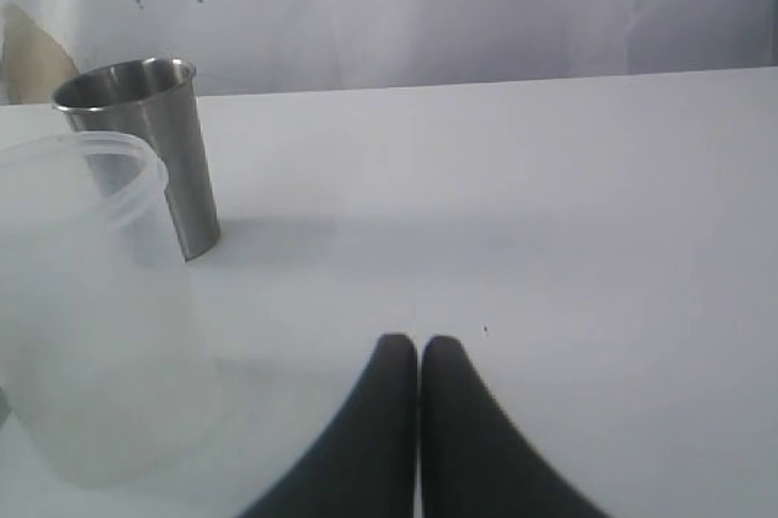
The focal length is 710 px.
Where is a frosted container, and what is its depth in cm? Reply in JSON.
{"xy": [69, 284], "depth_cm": 24.9}
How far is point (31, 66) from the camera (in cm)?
82.1
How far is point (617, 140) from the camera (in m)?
0.576
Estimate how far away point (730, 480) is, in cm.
28.5
